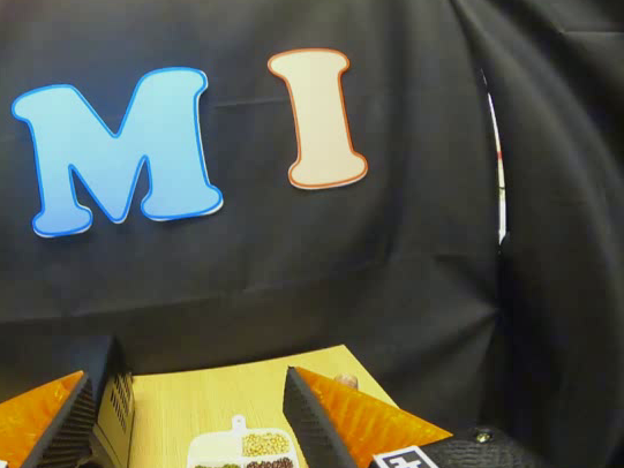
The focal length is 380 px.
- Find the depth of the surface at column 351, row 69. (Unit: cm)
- 66.6 centimeters, roughly.
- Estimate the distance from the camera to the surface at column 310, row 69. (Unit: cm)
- I'd say 63.4 centimeters.
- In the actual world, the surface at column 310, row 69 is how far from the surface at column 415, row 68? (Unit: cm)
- Best guess: 24.6 centimeters.
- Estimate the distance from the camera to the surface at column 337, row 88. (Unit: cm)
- The depth is 66.1 centimeters.
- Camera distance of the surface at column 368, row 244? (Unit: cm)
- Depth: 75.1 centimeters.
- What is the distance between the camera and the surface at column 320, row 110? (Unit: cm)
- Roughly 65.6 centimeters.
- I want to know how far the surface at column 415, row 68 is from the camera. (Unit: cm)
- Roughly 70.4 centimeters.
